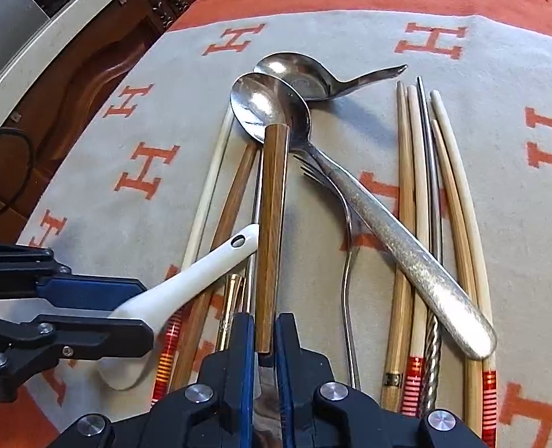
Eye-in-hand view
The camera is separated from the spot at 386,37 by 22.2 cm.
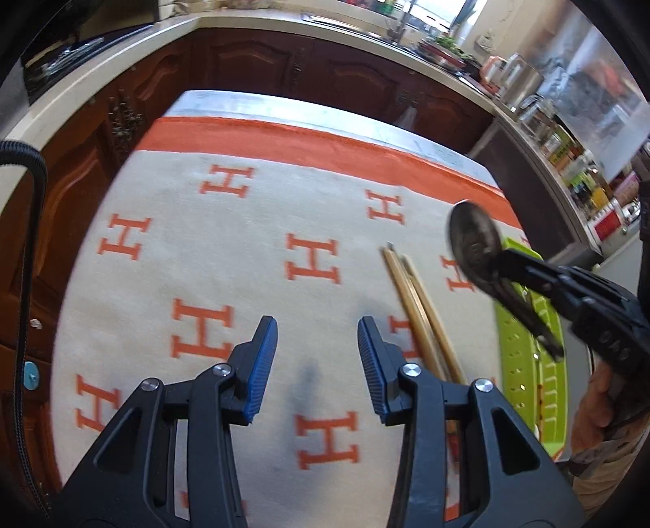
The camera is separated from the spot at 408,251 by 25.4 cm.
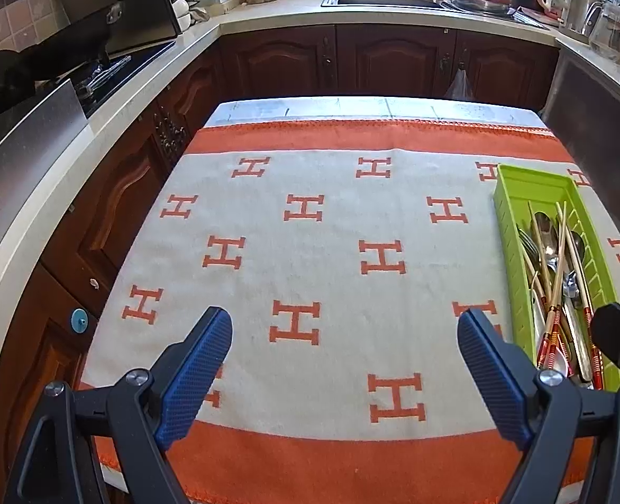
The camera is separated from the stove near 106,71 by 57.6 cm.
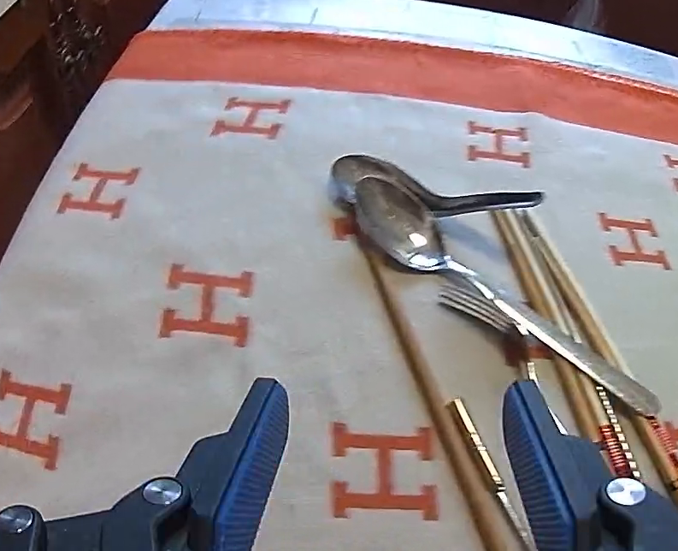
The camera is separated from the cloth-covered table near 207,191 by 31.2 cm.
